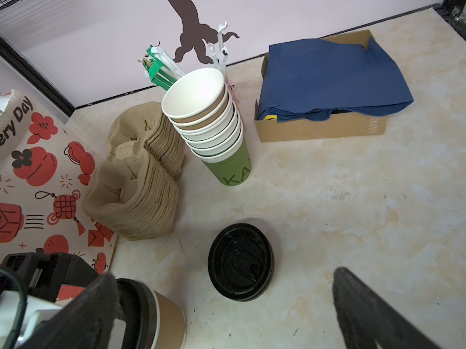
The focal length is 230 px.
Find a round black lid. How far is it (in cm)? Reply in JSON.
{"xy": [240, 255], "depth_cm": 32.1}
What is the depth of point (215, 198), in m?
0.42
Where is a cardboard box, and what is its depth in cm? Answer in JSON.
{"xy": [348, 124], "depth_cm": 36.2}
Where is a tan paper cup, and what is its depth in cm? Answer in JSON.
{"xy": [216, 126], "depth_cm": 28.5}
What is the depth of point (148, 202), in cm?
31.9
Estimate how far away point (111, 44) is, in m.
0.70
